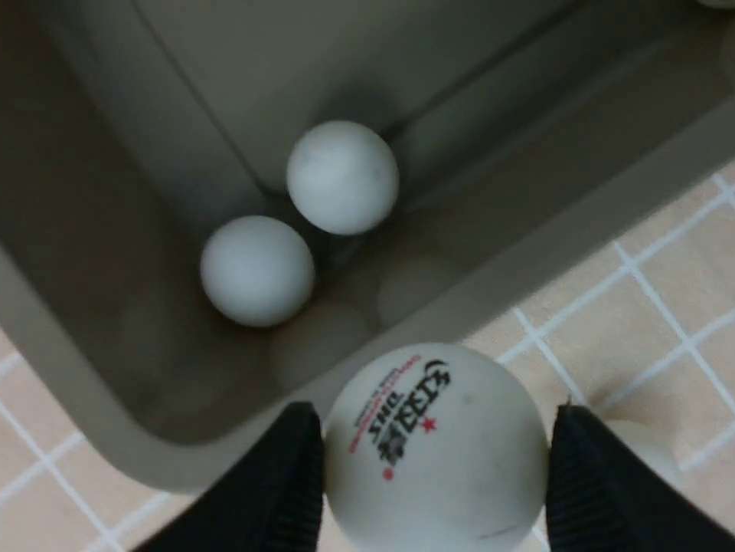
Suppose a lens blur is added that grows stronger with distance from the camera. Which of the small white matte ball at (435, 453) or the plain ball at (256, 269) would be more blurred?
The plain ball.

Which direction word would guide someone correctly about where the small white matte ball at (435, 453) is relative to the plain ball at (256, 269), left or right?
Right.

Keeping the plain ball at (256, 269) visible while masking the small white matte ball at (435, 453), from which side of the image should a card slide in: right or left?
Right.

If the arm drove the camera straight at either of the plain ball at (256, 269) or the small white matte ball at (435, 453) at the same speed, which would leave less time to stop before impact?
The small white matte ball.

